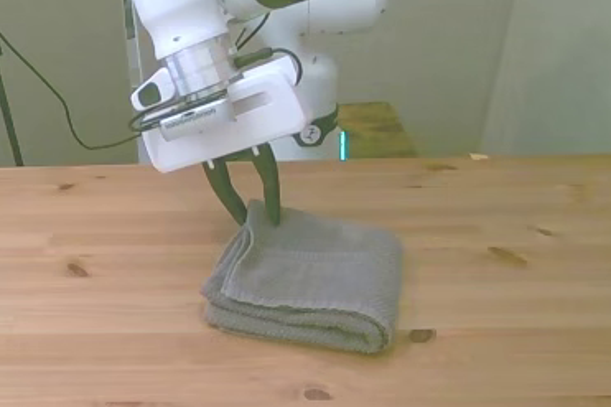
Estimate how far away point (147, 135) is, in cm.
76.5
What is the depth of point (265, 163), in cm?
73.4
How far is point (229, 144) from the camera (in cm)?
73.4
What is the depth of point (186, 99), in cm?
73.2
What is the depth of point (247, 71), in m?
0.707
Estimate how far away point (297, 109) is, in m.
0.688
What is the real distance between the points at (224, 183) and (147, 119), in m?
0.117
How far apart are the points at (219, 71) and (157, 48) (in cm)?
7.4
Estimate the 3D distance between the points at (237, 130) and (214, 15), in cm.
12.6
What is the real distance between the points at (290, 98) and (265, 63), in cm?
4.7
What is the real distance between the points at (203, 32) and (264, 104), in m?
0.100
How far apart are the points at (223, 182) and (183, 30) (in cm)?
18.1
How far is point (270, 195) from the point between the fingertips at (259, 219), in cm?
4.4
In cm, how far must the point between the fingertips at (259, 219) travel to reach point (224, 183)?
6.1
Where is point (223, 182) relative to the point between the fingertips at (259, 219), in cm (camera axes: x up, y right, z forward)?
4.5, -4.4, -1.4
